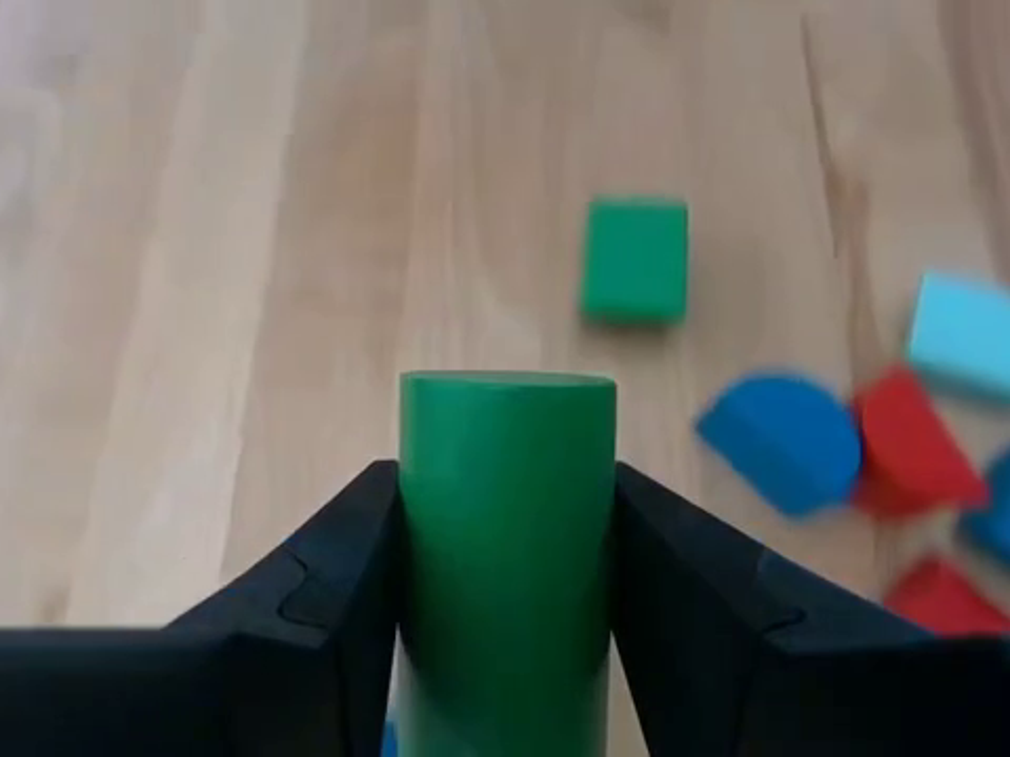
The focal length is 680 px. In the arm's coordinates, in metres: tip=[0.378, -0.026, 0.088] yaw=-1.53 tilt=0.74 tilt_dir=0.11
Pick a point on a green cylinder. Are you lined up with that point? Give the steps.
Green cylinder: at (506, 432)
Where the gripper would land if lowered vertically: (498, 503)
Error right in the picture ≈ 0.000 m
Error up in the picture ≈ 0.001 m
Picture right, in the arm's axes = (cos(yaw), sin(yaw)) = (cos(-1.53), sin(-1.53)) = (0.041, -0.999)
Picture up, in the arm's axes = (-sin(yaw), cos(yaw)) = (0.999, 0.041)
Move = error right · picture right + error up · picture up = 0.000 · (0.041, -0.999) + 0.001 · (0.999, 0.041) = (0.001, 0.000) m
Goal = tip + move = (0.378, -0.026) + (0.001, 0.000) = (0.379, -0.026) m
Length of the move = √(0.001² + 0.000²) = 0.001 m
Lined up (within 0.02 m)? 0.001 < 0.02, so yes
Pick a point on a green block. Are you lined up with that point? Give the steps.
Green block: at (636, 228)
Where the gripper would land if lowered vertically: (498, 503)
Error right in the picture ≈ 0.046 m
Error up in the picture ≈ 0.097 m
Picture right, in the arm's axes = (cos(yaw), sin(yaw)) = (cos(-1.53), sin(-1.53)) = (0.041, -0.999)
Picture up, in the arm's axes = (-sin(yaw), cos(yaw)) = (0.999, 0.041)
Move = error right · picture right + error up · picture up = 0.046 · (0.041, -0.999) + 0.097 · (0.999, 0.041) = (0.099, -0.042) m
Goal = tip + move = (0.378, -0.026) + (0.099, -0.042) = (0.477, -0.068) m
Length of the move = √(0.099² + (-0.042)²) = 0.108 m
Lined up (within 0.02 m)? 0.108 ≥ 0.02, so no
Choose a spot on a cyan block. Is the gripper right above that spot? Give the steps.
Cyan block: at (983, 345)
Where the gripper would land if lowered vertically: (498, 503)
Error right in the picture ≈ 0.136 m
Error up in the picture ≈ 0.057 m
Picture right, in the arm's axes = (cos(yaw), sin(yaw)) = (cos(-1.53), sin(-1.53)) = (0.041, -0.999)
Picture up, in the arm's axes = (-sin(yaw), cos(yaw)) = (0.999, 0.041)
Move = error right · picture right + error up · picture up = 0.136 · (0.041, -0.999) + 0.057 · (0.999, 0.041) = (0.063, -0.134) m
Goal = tip + move = (0.378, -0.026) + (0.063, -0.134) = (0.441, -0.160) m
Length of the move = √(0.063² + (-0.134)²) = 0.148 m
Lined up (within 0.02 m)? 0.148 ≥ 0.02, so no
